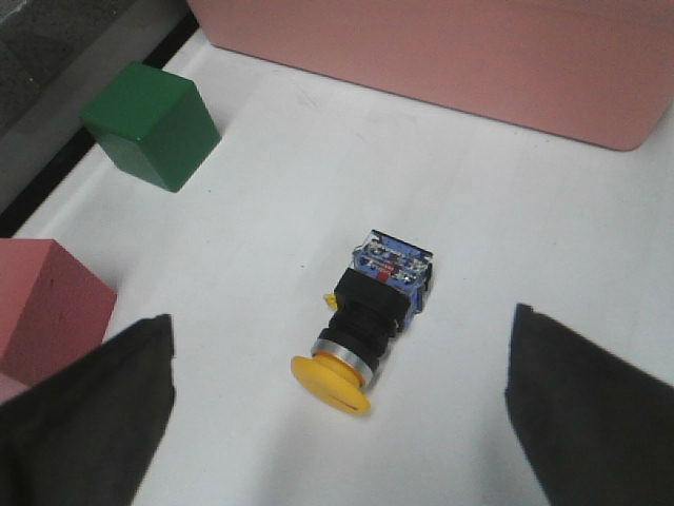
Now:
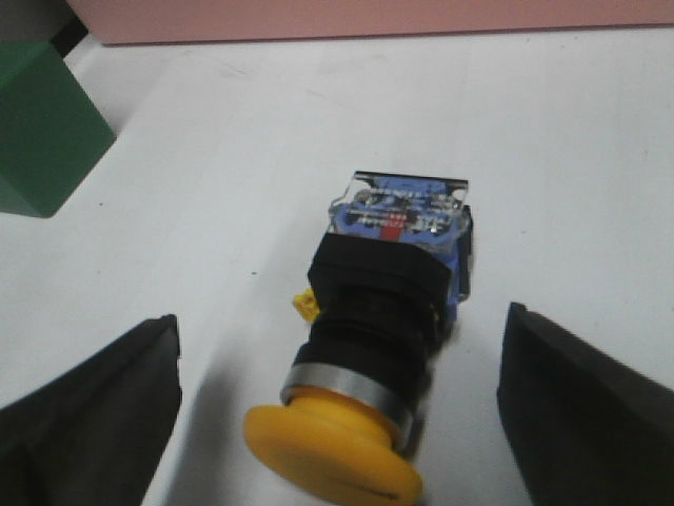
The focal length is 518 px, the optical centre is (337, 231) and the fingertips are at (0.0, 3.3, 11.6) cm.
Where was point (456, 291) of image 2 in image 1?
[414, 310]
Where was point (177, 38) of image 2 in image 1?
[269, 57]
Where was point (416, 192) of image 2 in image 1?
[402, 253]
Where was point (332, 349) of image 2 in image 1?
[338, 336]
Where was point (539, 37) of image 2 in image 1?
[524, 133]
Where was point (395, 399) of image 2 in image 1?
[364, 365]
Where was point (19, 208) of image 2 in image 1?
[156, 181]
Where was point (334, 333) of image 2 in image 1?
[340, 327]
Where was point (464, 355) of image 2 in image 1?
[411, 344]
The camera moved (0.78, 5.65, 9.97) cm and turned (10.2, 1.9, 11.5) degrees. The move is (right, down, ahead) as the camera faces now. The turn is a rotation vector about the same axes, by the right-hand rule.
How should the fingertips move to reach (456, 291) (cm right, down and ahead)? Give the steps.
In image 1: (414, 310)
Lens distortion: small
Without the rotation = (414, 310) rotated by (-10.2, -1.9, -11.5) degrees = (424, 391)
Parallax in y = 391 - 291 = 100 px
Pixels from centre = 391 - 231 = 160 px
Depth = (focal length · move down - pixels from centre · move ahead) / parallax = (518 · 5.65 - 160 · 9.97) / 100 = (2926.7 - 1595.2) / 100 = 1331.5 / 100 = 13.3 cm
Right of the camera = (x - centre x) · depth / focal length = (456 - 337) · 13.3 / 518 = 3.1 cm
Down from the camera = (y - centre y) · depth / focal length = (291 - 231) · 13.3 / 518 = 1.5 cm
Offset = (right, down, depth) - fingertips = (3.1, 1.5, 13.3) - (0.0, 3.3, 11.6) = (3.1, -1.8, 1.7) cm
Between the fingers? no
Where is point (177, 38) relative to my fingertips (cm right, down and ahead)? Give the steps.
In image 1: (269, 57)
Lens distortion: small
Without the rotation = (269, 57) rotated by (-10.2, -1.9, -11.5) degrees = (231, 171)
Parallax in y = 171 - 38 = 133 px
Pixels from centre = 171 - 231 = -60 px
Depth = (focal length · move down - pixels from centre · move ahead) / parallax = (518 · 5.65 - (-60) · 9.97) / 133 = (2926.7 - (-598.2)) / 133 = 3524.9 / 133 = 26.5 cm
Right of the camera = (x - centre x) · depth / focal length = (177 - 337) · 26.5 / 518 = -8.2 cm
Down from the camera = (y - centre y) · depth / focal length = (38 - 231) · 26.5 / 518 = -9.9 cm
Offset = (right, down, depth) - fingertips = (-8.2, -9.9, 26.5) - (0.0, 3.3, 11.6) = (-8.2, -13.2, 14.9) cm
Between the fingers? no
